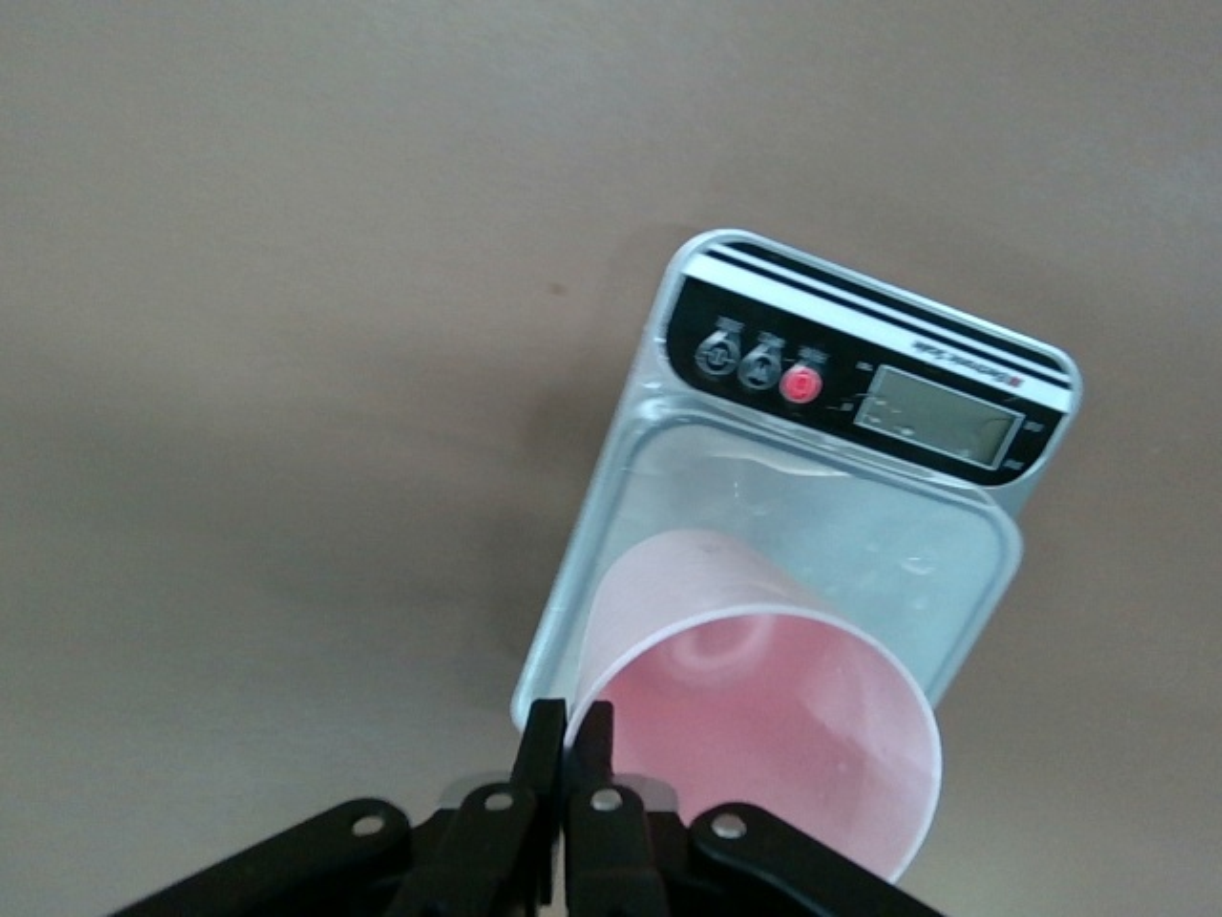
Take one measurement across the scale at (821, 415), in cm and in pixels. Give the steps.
True span: about 14.7 cm
Edge pixels: (598, 465), (993, 607)
Apparent span = sqrt((993 - 598)^2 + (607 - 465)^2) = 420 px
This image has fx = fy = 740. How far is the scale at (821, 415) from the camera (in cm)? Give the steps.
Depth = focal length * true span / apparent span = 740 * 14.7 / 420 = 25.9 cm
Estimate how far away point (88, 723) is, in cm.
29.9
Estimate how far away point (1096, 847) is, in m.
0.354
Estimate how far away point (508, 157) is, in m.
0.231
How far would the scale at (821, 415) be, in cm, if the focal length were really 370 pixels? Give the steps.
Depth = focal length * true span / apparent span = 370 * 14.7 / 420 = 12.9 cm
